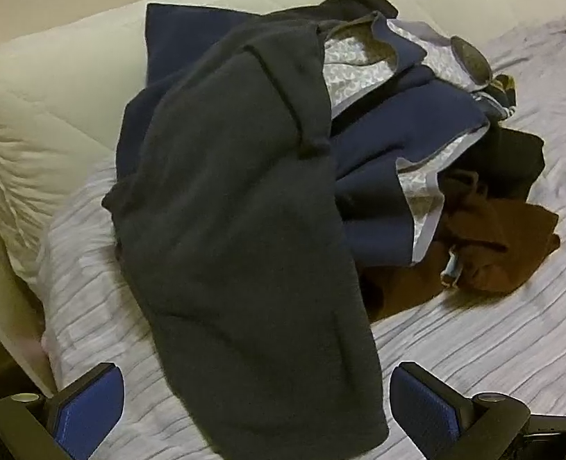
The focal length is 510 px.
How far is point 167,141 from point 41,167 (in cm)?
26.8

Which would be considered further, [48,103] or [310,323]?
[48,103]

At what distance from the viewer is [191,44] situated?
633 mm

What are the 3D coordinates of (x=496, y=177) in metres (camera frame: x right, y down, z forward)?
(0.234, -0.057, 0.525)

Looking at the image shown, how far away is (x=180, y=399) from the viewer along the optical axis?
449 mm

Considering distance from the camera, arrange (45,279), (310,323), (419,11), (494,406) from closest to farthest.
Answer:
(494,406), (310,323), (45,279), (419,11)

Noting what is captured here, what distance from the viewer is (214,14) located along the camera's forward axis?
66.3 centimetres

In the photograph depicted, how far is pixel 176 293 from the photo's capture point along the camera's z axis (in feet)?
1.484

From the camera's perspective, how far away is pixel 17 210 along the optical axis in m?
0.676

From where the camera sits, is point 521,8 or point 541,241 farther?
point 521,8

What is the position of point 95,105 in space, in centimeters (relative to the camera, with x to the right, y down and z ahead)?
(-25.1, -17.1, 64.8)

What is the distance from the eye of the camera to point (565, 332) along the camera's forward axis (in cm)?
49.1

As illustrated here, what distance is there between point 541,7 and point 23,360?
1262 mm

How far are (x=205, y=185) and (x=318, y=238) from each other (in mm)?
116

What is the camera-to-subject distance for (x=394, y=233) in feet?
1.280

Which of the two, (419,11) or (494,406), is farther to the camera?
(419,11)

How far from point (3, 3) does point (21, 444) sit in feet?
2.459

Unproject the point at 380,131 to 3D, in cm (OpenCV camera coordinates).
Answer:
(8.6, -8.6, 44.1)

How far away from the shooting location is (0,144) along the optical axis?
618 millimetres

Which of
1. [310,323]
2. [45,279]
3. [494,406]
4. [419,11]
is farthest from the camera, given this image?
[419,11]

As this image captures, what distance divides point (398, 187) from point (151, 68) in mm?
412

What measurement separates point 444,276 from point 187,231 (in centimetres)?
25.0

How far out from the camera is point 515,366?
470mm
